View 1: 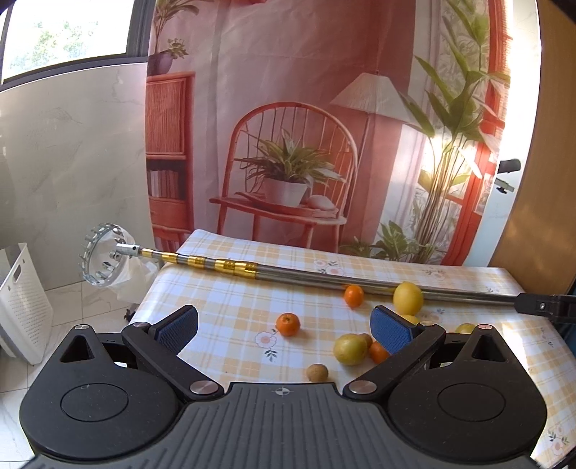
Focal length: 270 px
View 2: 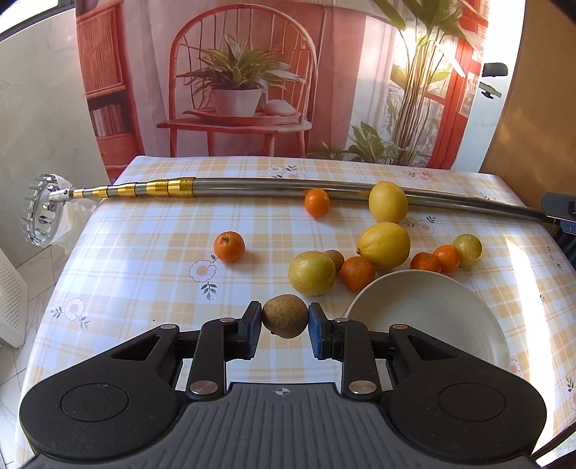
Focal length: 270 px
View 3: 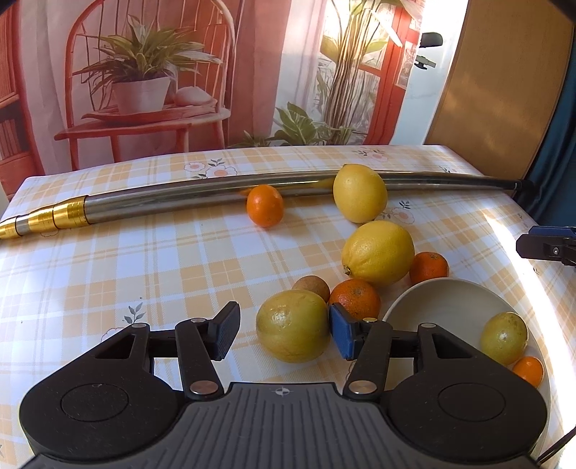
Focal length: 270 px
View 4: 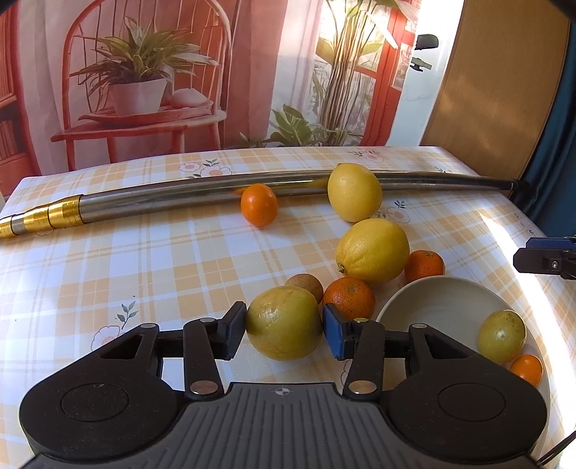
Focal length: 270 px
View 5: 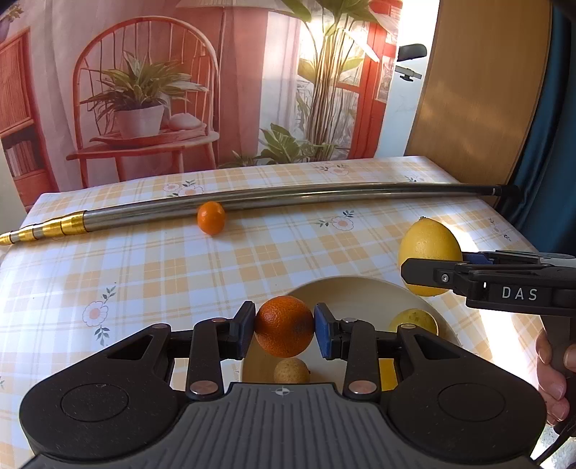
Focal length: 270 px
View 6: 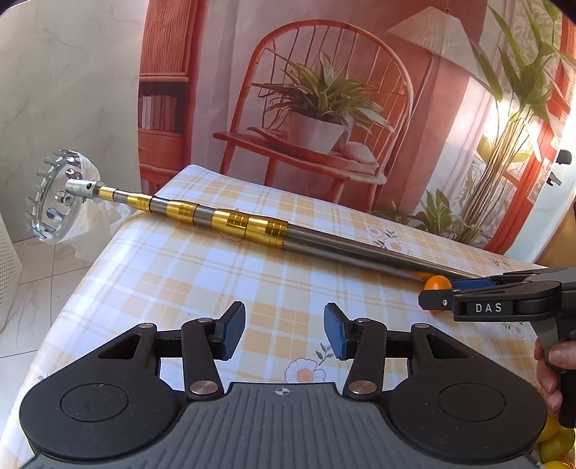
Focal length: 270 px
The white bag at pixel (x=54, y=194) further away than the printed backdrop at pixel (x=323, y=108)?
Nope.
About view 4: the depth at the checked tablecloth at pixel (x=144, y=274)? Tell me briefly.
Depth: 19.5cm.
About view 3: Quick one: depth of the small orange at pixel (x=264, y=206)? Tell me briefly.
23.8cm.
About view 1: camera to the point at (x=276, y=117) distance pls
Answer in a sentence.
The point at (x=276, y=117) sits about 74.2cm away.
